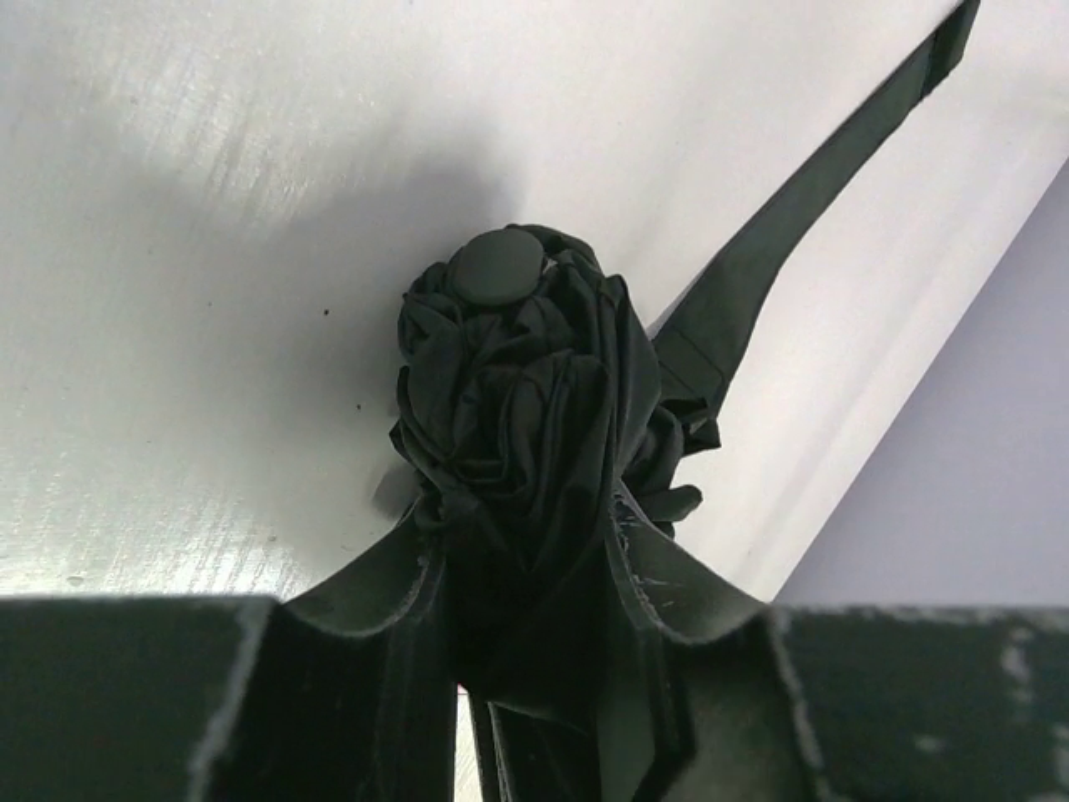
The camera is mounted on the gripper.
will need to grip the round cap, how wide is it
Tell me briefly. I'd say 0.017 m.
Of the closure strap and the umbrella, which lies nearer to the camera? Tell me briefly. The umbrella is nearer the lens.
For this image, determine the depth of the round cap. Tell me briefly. Around 0.114 m.
